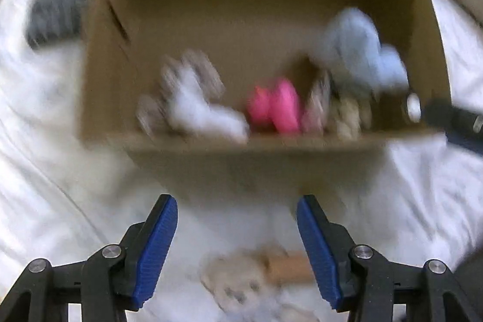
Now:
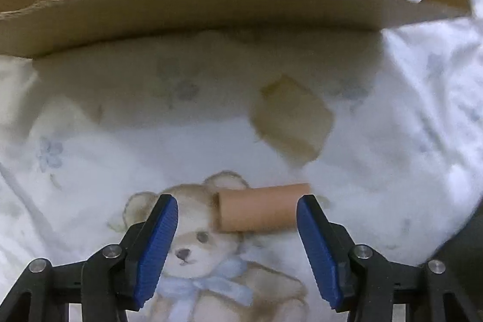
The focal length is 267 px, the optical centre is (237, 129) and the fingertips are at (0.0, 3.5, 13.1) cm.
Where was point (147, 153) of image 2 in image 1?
[219, 227]
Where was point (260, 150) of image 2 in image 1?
[295, 229]
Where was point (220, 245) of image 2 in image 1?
[266, 292]
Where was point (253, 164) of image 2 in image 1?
[291, 239]
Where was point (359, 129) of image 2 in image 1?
[362, 215]
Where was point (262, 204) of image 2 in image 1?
[295, 265]
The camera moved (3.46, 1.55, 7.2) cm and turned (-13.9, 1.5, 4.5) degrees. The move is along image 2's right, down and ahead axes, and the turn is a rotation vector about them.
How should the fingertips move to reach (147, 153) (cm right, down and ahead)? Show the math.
In image 1: (219, 227)
Lens distortion: small
Corrected for the turn = (219, 227) rotated by (13.9, -1.5, -4.5) degrees = (218, 160)
Disparity in x = 218 - 147 = 71 px
Pixels from centre = 218 - 237 = -19 px
Depth = (focal length · move right - pixels from centre · move ahead) / disparity = (267 · 3.46 - (-19) · 7.2) / 71 = (923.82 - (-136.8)) / 71 = 1060.62 / 71 = 14.9 cm
Right of the camera ≈ -5.2 cm
Down from the camera ≈ 1.4 cm
Offset = (right, down, depth) - fingertips = (-5.2, 1.4, 14.9) - (0.0, 3.5, 13.1) = (-5.2, -2.1, 1.8) cm
Would closing now pinch that exact spot? no
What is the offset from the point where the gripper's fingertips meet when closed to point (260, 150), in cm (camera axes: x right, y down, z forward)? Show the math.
In image 1: (295, 229)
Lens distortion: too large to triangulate
Depth ≈ 15.2 cm
Right of the camera = (x - centre x) · depth / focal length = (260 - 237) · 15.2 / 267 = 1.3 cm
Down from the camera = (y - centre y) · depth / focal length = (150 - 129) · 15.2 / 267 = 1.2 cm
Offset = (right, down, depth) - fingertips = (1.3, 1.2, 15.2) - (0.0, 3.5, 13.1) = (1.3, -2.3, 2.1) cm
Would closing now pinch that exact spot? no
